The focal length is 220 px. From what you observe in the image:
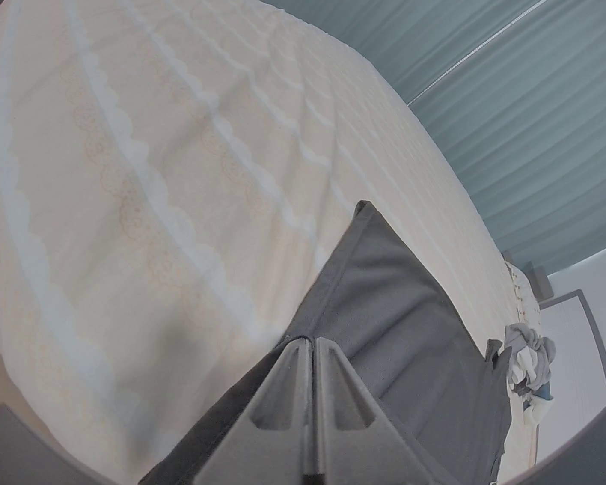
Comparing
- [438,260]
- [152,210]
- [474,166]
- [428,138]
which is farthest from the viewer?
[474,166]

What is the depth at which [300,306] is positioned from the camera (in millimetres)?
144

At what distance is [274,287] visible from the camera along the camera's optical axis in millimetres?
140

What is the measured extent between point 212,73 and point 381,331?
286mm

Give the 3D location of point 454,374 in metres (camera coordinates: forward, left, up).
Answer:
(0.213, -0.180, -0.162)

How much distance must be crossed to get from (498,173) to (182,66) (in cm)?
176.9

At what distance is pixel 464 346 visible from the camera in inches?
10.01

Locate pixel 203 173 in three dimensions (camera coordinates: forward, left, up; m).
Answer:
(0.139, 0.067, 0.046)

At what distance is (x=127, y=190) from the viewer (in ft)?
0.339

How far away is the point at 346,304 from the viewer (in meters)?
0.159

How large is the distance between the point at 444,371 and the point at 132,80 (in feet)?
1.328

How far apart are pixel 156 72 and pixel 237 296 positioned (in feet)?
0.639

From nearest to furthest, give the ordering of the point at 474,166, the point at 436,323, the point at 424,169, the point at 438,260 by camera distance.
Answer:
the point at 436,323 < the point at 438,260 < the point at 424,169 < the point at 474,166

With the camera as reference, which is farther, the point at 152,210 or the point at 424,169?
the point at 424,169

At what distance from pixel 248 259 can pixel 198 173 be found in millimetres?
67

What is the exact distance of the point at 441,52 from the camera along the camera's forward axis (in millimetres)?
976

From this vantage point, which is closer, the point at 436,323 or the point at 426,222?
the point at 436,323

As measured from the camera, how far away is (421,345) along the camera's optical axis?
7.59 inches

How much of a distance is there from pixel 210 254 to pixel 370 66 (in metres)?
1.296

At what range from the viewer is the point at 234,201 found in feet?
0.481

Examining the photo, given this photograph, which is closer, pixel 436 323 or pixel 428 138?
pixel 436 323

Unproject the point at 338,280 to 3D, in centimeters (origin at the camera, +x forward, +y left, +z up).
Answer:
(16.7, -2.7, -2.9)

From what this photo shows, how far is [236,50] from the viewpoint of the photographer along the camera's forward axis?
224 millimetres
